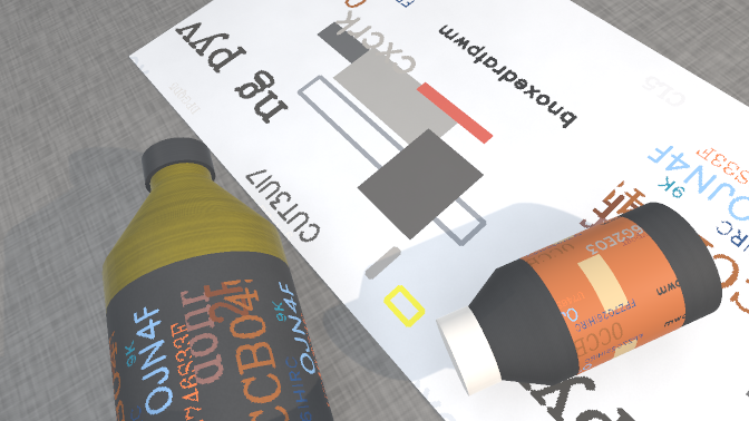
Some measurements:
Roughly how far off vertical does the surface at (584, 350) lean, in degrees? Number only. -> 37
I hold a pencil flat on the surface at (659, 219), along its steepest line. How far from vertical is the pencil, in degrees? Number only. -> 62
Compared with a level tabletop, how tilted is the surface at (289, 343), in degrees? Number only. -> 63
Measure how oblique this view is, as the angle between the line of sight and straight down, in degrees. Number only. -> 27
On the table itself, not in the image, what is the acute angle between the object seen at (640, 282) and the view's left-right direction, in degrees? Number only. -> 21
